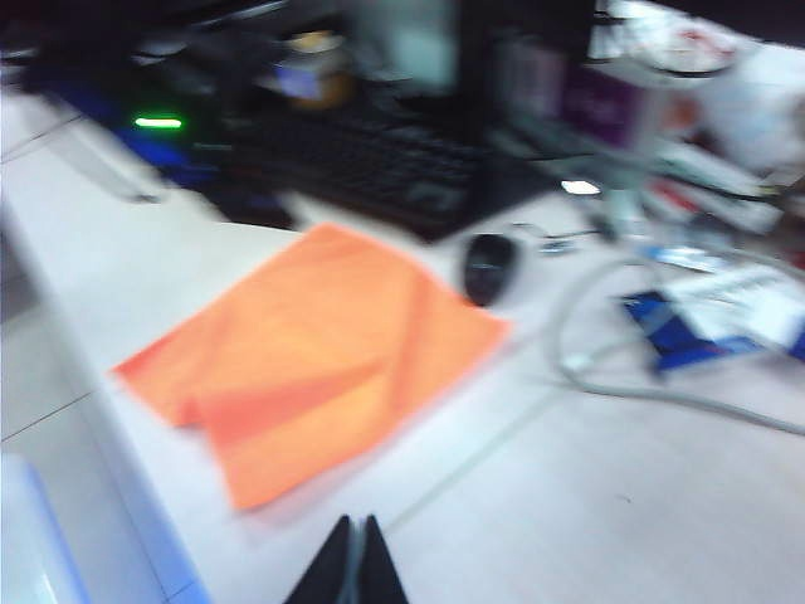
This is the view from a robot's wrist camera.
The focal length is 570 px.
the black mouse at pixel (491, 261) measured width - 5.2 cm.
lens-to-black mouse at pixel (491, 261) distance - 60.6 cm.
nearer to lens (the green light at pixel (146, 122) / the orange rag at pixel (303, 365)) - The green light.
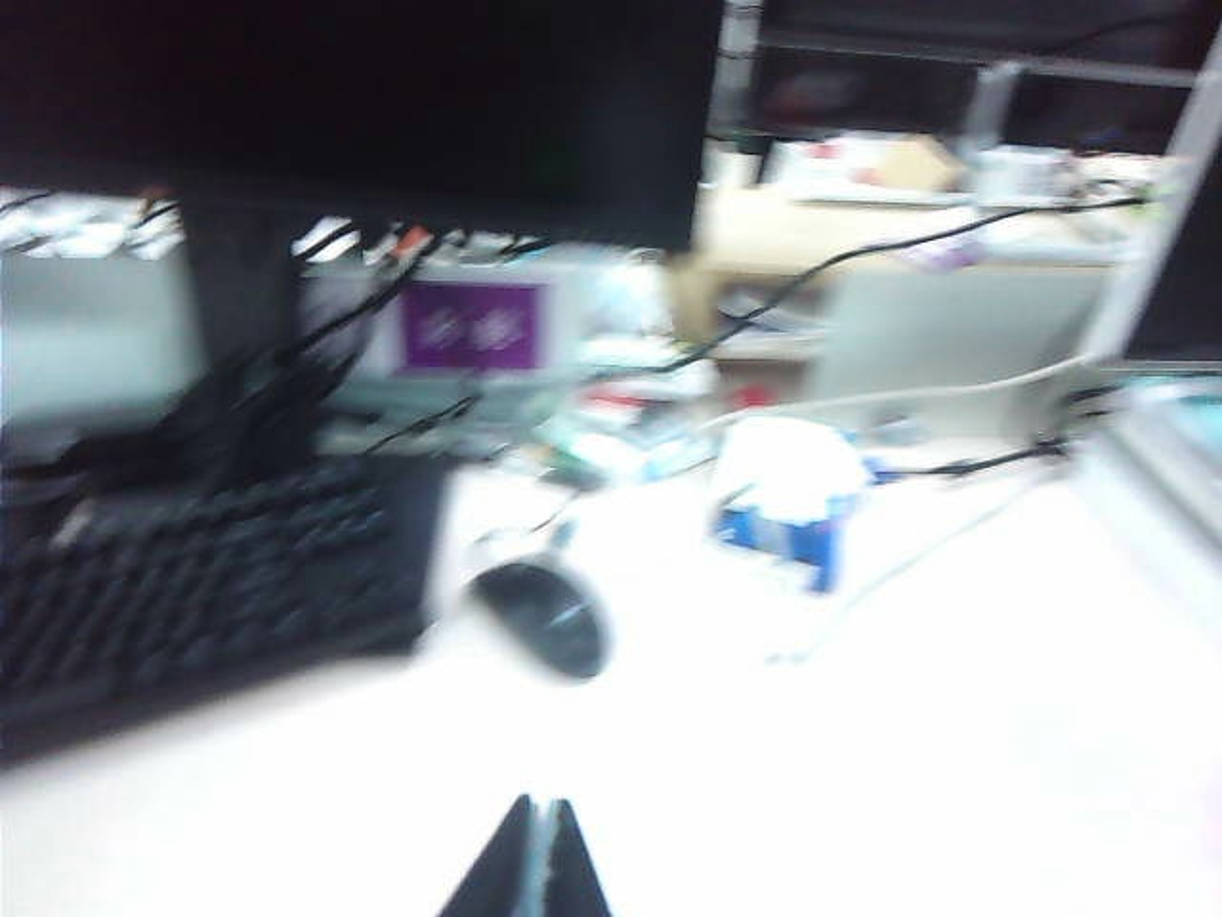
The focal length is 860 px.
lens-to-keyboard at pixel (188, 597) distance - 49.5 cm.
